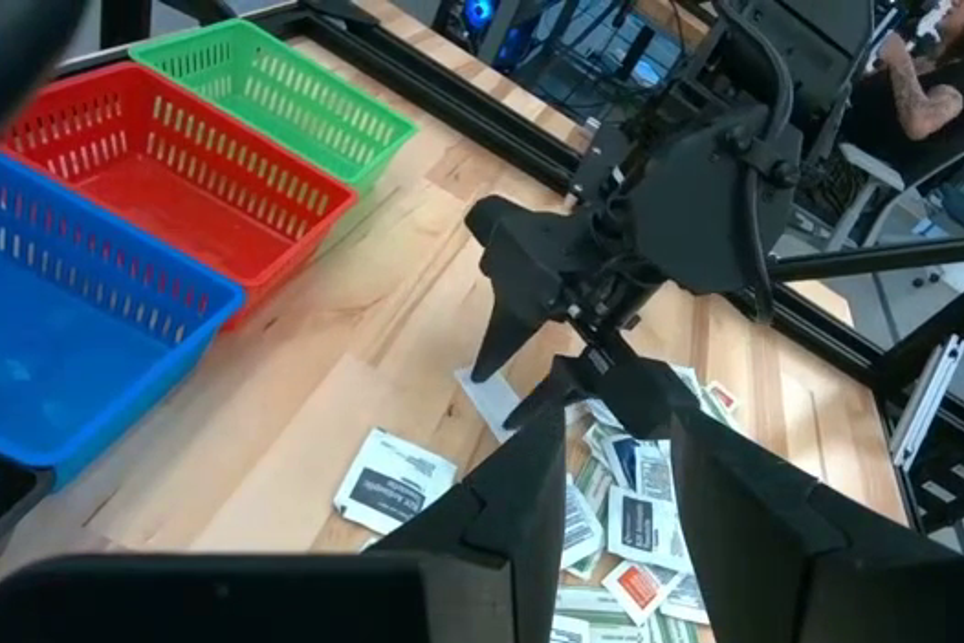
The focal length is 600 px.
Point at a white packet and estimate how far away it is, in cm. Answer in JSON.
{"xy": [400, 477], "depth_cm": 32.4}
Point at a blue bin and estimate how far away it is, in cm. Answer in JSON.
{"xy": [107, 310], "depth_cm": 30.0}
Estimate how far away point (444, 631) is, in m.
0.04
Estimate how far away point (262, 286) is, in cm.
30.4
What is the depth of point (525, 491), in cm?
7.2
